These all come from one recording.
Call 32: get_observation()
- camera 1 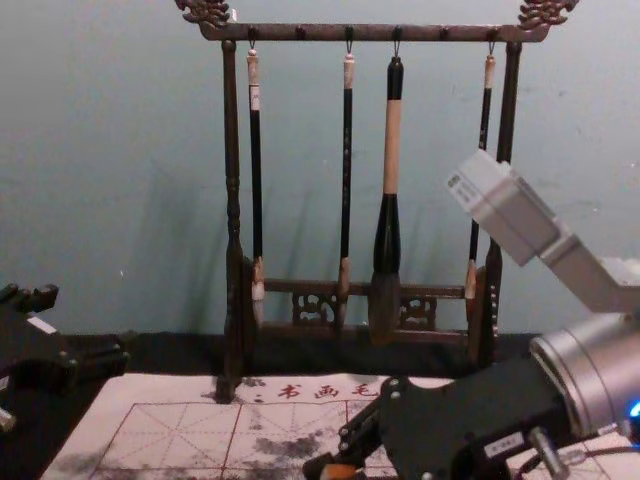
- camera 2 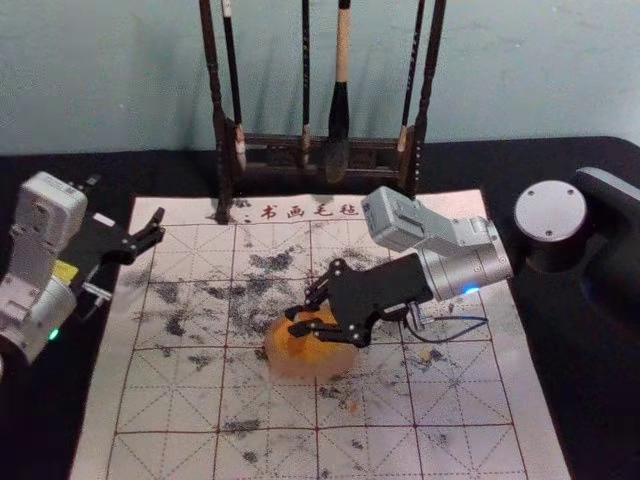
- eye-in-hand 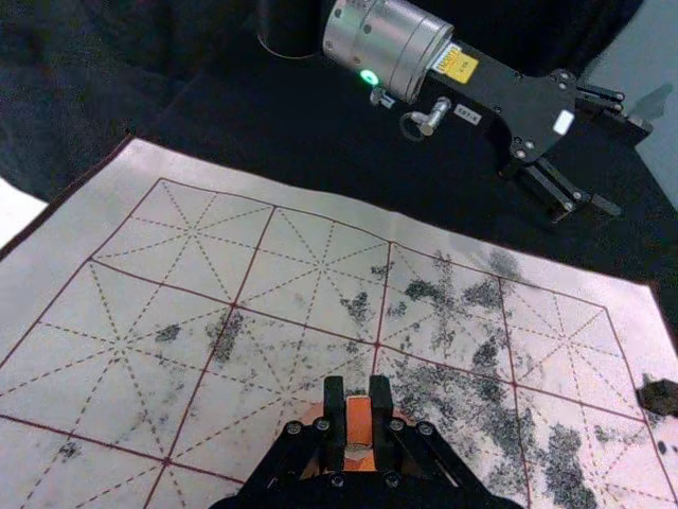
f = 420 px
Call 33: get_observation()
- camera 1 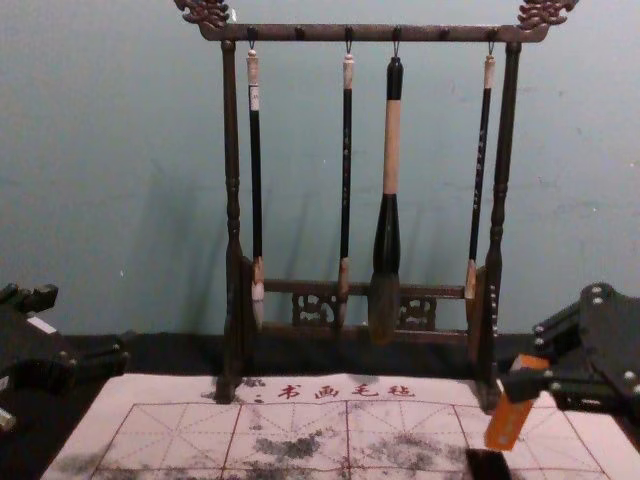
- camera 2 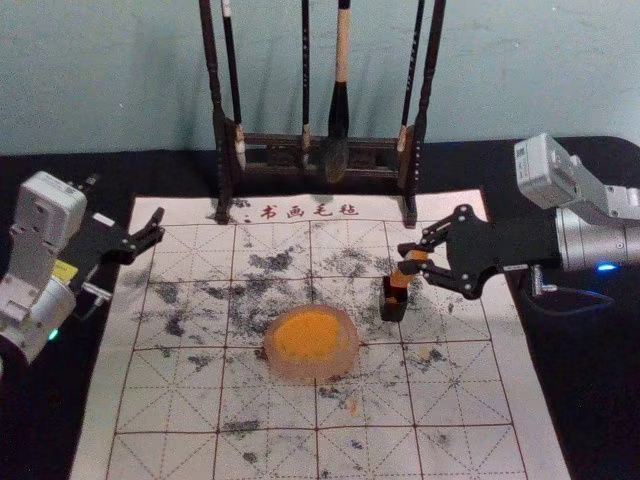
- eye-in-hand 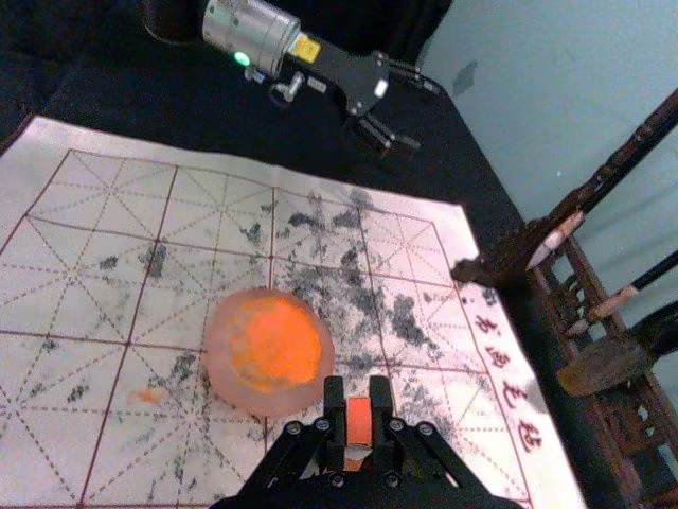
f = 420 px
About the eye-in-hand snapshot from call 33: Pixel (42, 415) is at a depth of 24.4 cm.
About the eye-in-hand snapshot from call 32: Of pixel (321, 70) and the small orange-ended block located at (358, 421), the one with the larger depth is pixel (321, 70).
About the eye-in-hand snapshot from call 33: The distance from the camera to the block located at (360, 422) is 15.1 cm.
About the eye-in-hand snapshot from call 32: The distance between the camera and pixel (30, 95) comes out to 77.2 cm.
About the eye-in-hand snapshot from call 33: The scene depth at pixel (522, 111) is 61.8 cm.
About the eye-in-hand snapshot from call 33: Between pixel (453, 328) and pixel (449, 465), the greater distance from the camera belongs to pixel (453, 328).
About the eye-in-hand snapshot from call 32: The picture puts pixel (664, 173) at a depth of 53.4 cm.
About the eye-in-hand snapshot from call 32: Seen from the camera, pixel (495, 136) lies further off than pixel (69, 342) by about 4.1 cm.
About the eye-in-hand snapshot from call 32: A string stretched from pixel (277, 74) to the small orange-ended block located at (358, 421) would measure 45.7 cm.
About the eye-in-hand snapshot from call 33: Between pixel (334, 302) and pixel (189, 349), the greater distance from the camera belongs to pixel (334, 302).
